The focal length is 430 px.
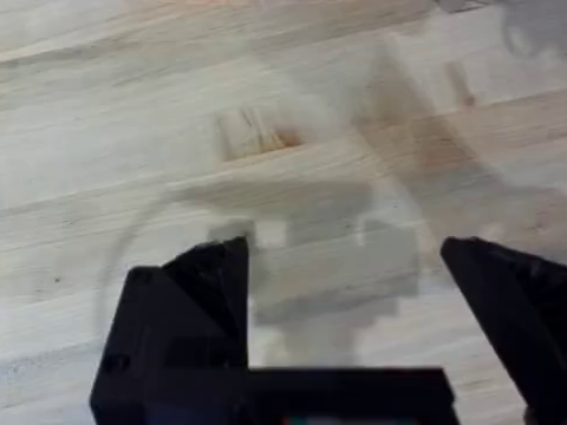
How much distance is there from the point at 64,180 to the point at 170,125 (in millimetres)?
112

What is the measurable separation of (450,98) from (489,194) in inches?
3.75

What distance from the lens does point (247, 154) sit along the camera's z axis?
400mm

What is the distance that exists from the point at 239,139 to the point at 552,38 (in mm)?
303

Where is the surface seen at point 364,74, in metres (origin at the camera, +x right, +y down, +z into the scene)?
(0.074, -0.128, 0.409)

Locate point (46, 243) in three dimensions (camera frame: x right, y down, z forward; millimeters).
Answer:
(-222, 29, 387)

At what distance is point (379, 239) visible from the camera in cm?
40.6

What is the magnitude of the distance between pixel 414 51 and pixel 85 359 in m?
0.420

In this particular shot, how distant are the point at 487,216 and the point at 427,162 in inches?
2.93

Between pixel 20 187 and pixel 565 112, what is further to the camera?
pixel 565 112

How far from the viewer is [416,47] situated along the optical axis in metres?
0.412

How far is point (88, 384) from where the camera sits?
0.388m

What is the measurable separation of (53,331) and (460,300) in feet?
1.242

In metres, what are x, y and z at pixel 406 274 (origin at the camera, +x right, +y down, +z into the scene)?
(0.113, 0.057, 0.407)

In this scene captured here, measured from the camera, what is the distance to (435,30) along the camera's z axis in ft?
1.356

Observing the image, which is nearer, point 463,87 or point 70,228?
point 70,228

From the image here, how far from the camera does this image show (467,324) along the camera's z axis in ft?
1.345

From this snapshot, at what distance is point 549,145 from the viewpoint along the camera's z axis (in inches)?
16.40

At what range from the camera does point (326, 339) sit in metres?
0.402

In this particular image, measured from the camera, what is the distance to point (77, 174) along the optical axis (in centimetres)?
39.0
